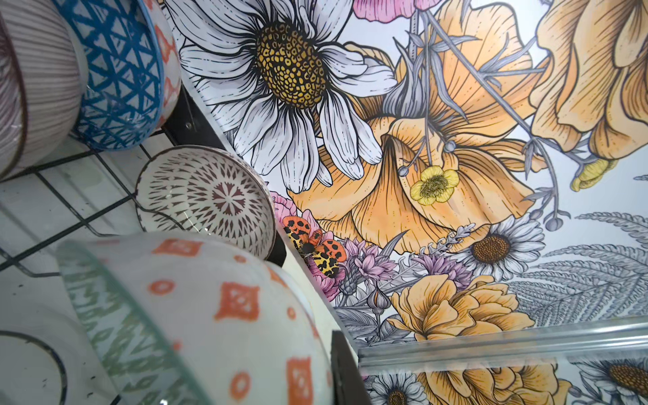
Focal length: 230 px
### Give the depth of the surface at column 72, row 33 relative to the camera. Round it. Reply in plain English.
Depth: 4 inches.

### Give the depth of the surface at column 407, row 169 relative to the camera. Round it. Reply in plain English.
Depth: 13 inches.

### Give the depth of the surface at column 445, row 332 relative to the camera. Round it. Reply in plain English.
Depth: 19 inches.

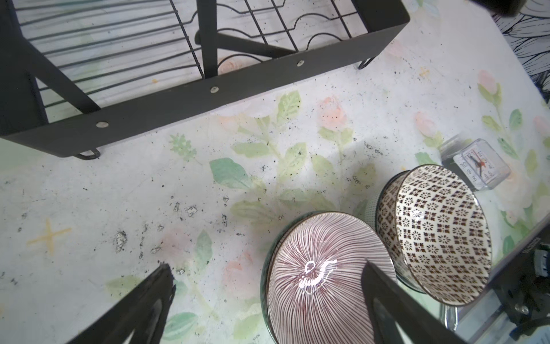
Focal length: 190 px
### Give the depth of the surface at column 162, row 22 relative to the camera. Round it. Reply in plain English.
Depth: 10 inches.

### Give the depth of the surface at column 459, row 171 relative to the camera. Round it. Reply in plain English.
Depth: 11 inches.

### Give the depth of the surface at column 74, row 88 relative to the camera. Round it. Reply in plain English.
Depth: 5 inches.

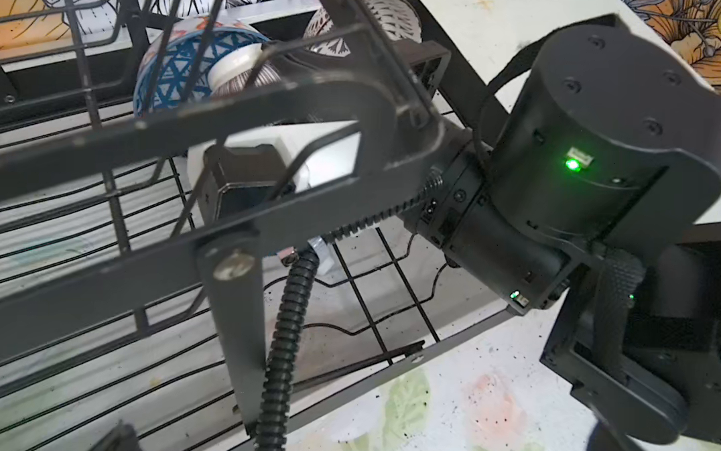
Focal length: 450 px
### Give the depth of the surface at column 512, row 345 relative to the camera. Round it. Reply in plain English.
Depth: 14 inches.

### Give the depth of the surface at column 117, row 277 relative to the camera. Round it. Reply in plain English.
Depth: 3 inches.

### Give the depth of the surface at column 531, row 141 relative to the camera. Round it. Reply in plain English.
Depth: 6 inches.

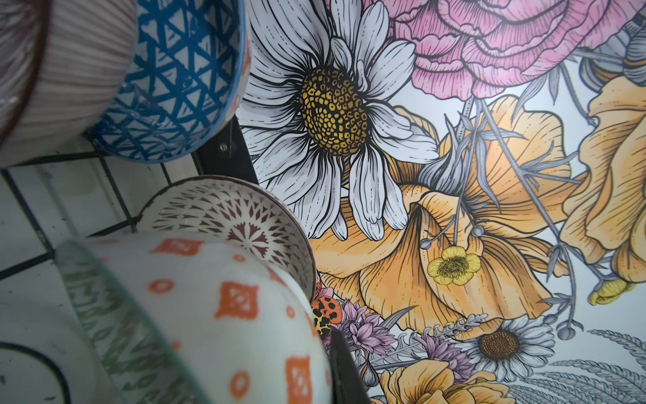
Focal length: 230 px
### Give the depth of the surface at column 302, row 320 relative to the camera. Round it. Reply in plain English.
Depth: 3 inches.

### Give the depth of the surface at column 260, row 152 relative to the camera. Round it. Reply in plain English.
Depth: 13 inches.

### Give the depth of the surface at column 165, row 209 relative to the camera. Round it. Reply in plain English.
Depth: 5 inches.

